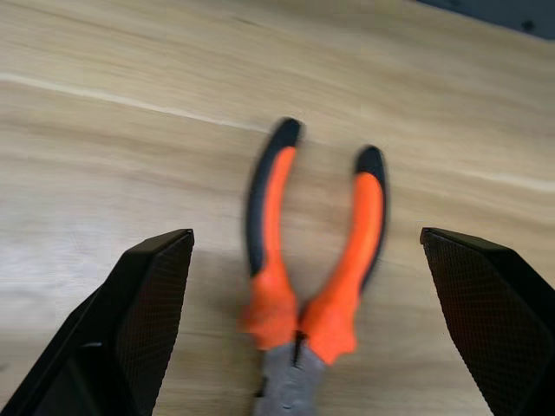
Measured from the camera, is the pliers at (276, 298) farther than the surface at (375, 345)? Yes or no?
No
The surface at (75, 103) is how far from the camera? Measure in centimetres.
15.5
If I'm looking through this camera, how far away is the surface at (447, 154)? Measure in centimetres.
19.9
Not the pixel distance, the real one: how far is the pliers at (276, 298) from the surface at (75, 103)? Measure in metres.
0.125
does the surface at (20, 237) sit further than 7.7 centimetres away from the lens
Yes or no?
Yes
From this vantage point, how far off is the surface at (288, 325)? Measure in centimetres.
13.1
